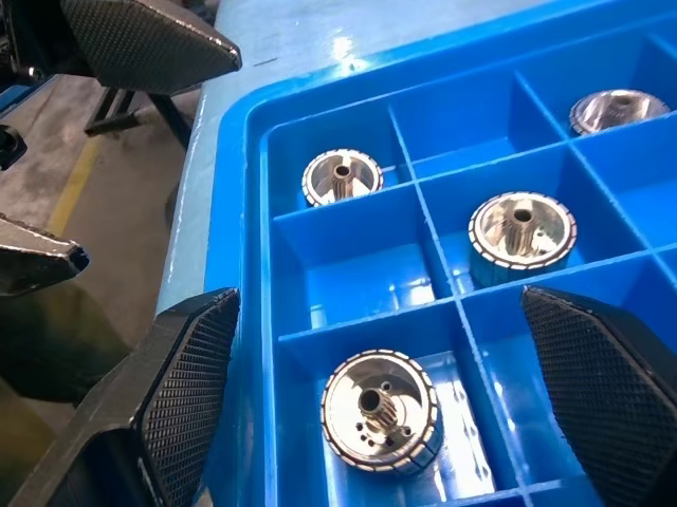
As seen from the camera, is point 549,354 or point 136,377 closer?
point 136,377

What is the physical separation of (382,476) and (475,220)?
0.306 feet

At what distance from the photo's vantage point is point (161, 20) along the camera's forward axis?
95 millimetres

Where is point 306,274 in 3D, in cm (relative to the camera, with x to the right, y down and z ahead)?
(-1.1, 0.9, 18.0)

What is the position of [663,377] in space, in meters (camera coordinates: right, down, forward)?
(0.051, 0.019, 0.063)

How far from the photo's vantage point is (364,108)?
6.94 inches

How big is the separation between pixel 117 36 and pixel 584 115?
16.9 centimetres

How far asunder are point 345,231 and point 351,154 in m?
0.04

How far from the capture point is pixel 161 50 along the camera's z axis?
0.326 feet

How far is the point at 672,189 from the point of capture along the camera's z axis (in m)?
0.16

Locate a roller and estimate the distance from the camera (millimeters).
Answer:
(381, 409), 116 millimeters

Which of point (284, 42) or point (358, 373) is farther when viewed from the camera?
point (284, 42)

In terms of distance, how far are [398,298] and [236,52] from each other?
4.20 inches

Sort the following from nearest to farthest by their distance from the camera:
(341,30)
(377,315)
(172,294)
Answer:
(377,315) → (172,294) → (341,30)

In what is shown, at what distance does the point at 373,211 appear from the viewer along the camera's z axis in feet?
0.52

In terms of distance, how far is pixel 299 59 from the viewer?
31.6cm

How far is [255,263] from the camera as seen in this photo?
13.4 cm

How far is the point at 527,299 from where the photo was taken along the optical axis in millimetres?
102
